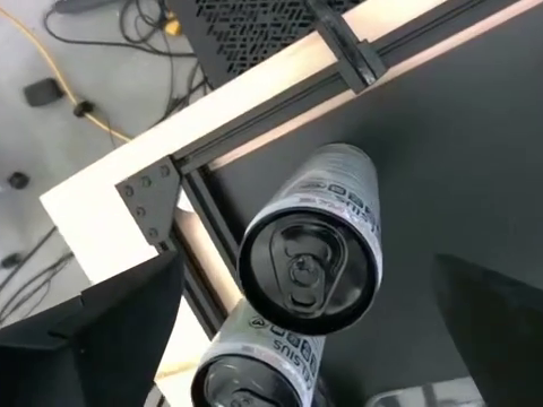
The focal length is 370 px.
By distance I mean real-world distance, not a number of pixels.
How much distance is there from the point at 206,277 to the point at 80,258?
140 mm

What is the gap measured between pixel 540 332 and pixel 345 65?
20.3 cm

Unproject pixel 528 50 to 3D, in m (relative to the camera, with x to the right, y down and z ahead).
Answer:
(0.163, -0.097, 0.229)

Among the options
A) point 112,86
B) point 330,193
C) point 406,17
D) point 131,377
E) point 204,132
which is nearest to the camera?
point 131,377

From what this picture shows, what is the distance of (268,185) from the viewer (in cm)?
30.0

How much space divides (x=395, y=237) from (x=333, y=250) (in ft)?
0.54

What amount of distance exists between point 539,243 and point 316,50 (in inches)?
8.29

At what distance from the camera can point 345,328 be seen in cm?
14.1

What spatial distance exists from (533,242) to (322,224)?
211 millimetres

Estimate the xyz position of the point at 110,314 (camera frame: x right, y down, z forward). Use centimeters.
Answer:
(-3.1, 2.1, 6.9)

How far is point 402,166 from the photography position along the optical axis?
269mm

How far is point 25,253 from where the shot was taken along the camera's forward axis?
158.2 centimetres

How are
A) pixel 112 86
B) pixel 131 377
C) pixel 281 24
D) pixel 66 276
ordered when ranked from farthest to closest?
pixel 66 276
pixel 112 86
pixel 281 24
pixel 131 377

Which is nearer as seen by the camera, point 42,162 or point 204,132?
point 204,132

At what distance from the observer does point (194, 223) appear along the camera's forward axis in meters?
0.33

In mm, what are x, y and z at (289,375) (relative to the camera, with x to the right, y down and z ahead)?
(8, 75, 157)

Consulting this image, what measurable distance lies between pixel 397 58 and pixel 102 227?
29.7 cm

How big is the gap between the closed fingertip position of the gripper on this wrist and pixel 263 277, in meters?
0.04

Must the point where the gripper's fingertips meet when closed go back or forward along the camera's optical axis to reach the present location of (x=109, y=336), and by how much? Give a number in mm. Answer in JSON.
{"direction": "back", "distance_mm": 40}

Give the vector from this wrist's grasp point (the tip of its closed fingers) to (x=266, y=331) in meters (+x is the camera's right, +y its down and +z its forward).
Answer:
(-0.014, 0.040, 0.063)

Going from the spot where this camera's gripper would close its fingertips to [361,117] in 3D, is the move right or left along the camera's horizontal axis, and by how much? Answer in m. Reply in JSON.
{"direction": "right", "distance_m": 0.054}

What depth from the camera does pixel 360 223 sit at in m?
0.14

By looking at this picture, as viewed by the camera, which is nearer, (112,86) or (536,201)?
(536,201)

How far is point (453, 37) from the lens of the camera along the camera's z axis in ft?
0.78

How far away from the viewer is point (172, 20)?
3.602ft

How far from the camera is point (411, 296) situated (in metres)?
0.29
